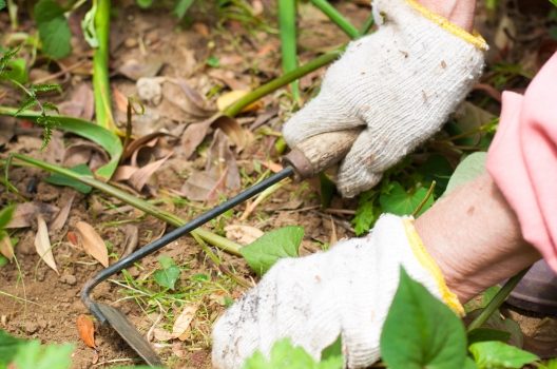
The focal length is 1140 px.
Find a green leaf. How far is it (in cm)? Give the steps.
Pixel: (88, 134)
Edge pixels: (6, 110), (120, 156)
Span in the image = √((120 − 6)² + (156 − 110)²) = 123 px
Real span ≈ 10.9 cm
Depth = focal length × real span ÷ span in the image = 1140 × 10.9 ÷ 123 = 101.0 cm
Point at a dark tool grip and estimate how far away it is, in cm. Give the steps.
Pixel: (321, 152)
Edge pixels: (288, 164), (361, 131)
Span in the image = √((361 − 288)² + (164 − 131)²) = 80 px
Real span ≈ 6.4 cm
Depth = focal length × real span ÷ span in the image = 1140 × 6.4 ÷ 80 = 91.2 cm
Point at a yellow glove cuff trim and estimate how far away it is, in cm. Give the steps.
Pixel: (431, 267)
Edge pixels: (403, 220), (461, 315)
Span in the image = √((461 − 403)² + (315 − 220)²) = 111 px
Real span ≈ 7.5 cm
Depth = focal length × real span ÷ span in the image = 1140 × 7.5 ÷ 111 = 77.0 cm
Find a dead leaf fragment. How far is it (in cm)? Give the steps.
Pixel: (44, 244)
Edge pixels: (37, 215), (56, 273)
Span in the image = √((56 − 37)² + (273 − 215)²) = 61 px
Real span ≈ 5.0 cm
Depth = focal length × real span ÷ span in the image = 1140 × 5.0 ÷ 61 = 93.4 cm
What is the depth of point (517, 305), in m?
0.897
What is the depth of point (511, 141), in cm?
73.7
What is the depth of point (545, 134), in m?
0.719
